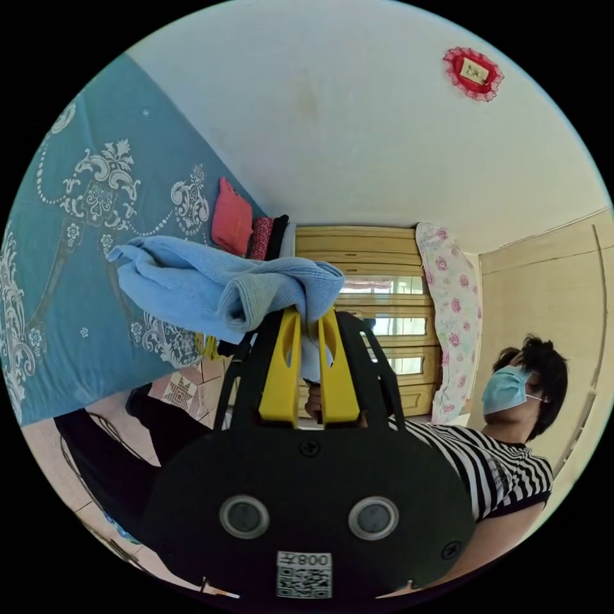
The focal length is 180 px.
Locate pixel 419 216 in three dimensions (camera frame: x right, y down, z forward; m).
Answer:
(1.104, -0.956, 1.442)

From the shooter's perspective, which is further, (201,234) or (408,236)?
(408,236)

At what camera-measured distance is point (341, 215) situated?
5.377ft

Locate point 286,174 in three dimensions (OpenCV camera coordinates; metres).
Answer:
(-0.159, -0.961, 1.027)

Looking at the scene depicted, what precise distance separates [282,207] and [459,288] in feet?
6.689

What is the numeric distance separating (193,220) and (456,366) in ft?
8.666

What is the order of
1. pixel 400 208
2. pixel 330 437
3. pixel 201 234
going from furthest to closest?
pixel 400 208 → pixel 201 234 → pixel 330 437

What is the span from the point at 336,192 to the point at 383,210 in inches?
20.34

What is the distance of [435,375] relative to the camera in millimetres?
1741

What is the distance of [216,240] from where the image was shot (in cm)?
92.5

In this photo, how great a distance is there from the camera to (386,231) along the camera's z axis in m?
1.711

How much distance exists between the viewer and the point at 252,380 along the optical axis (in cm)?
7.3

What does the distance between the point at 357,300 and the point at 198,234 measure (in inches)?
60.77

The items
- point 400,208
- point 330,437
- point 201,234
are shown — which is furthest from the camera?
point 400,208

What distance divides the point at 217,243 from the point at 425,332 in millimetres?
2107

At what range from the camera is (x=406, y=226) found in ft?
5.563

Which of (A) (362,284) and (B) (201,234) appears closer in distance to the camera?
(B) (201,234)

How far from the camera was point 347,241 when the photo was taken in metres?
1.780

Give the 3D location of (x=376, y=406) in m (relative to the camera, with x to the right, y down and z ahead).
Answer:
(0.027, 0.038, 0.063)

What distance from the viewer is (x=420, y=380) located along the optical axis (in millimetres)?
1790

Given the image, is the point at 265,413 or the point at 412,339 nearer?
the point at 265,413

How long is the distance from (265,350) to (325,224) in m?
2.010

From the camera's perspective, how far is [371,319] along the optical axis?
5.994 ft
